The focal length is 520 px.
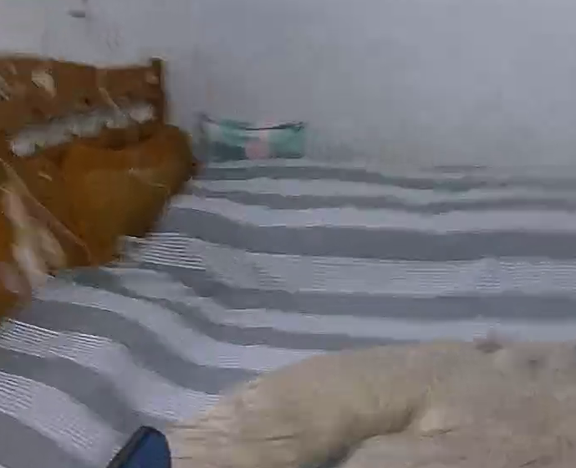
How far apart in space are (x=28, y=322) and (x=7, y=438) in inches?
14.11

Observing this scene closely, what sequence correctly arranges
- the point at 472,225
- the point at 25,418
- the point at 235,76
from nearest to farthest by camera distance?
the point at 25,418 < the point at 472,225 < the point at 235,76

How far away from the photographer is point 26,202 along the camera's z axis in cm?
115.1

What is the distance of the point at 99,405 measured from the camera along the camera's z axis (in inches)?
29.97

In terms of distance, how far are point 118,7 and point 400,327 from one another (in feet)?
4.677

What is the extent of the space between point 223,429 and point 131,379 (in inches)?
10.11

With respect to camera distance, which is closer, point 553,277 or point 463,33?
point 553,277

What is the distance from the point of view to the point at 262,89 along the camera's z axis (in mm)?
1844

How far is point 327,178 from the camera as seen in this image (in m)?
1.546

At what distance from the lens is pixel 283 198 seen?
144.8 centimetres

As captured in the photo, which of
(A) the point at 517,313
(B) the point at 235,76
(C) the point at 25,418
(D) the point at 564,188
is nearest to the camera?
(C) the point at 25,418

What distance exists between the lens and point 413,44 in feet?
5.451

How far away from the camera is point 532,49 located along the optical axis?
5.077 feet

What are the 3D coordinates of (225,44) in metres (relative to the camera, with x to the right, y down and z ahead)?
(-0.252, -0.703, 1.833)

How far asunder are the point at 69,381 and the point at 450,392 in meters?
0.617

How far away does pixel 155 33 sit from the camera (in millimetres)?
1885

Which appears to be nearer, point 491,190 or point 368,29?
point 491,190

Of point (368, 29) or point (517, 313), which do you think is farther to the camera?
point (368, 29)

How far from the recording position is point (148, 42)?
184.3cm

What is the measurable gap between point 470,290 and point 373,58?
958 mm

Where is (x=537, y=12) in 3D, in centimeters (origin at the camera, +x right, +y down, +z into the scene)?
(81.4, -78.6, 150.5)

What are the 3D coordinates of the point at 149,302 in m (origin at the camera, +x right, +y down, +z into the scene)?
(-0.301, 0.142, 1.075)

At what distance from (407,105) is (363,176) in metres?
0.379
